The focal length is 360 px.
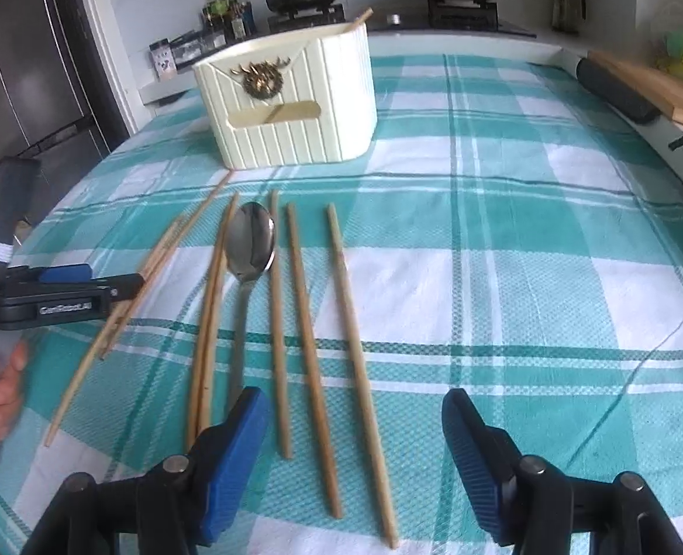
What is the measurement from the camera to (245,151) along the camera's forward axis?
346 millimetres

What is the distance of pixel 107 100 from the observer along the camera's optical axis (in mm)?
732

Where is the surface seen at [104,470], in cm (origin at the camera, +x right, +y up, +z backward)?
(-13.5, -10.6, -14.9)

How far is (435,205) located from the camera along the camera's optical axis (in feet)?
0.875

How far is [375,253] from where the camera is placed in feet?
0.782

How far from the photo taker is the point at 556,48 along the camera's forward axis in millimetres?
525

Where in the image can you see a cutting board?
(669,98)

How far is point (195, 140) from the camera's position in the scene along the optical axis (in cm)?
47.4

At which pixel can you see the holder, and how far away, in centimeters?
(291, 73), 27.7 centimeters

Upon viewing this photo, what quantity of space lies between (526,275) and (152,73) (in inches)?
42.04

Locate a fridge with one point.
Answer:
(26, 45)

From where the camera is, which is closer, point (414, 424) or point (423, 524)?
point (423, 524)

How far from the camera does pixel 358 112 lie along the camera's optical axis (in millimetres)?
316

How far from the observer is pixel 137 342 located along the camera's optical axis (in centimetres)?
21.4

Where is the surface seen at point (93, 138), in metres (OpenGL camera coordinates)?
(-0.744, 0.428, -0.833)

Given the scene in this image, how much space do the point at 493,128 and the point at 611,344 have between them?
287mm

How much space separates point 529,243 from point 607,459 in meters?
0.151

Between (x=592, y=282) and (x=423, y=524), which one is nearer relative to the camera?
(x=423, y=524)

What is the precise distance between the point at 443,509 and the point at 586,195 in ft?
0.894

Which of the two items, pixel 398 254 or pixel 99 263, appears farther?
pixel 99 263
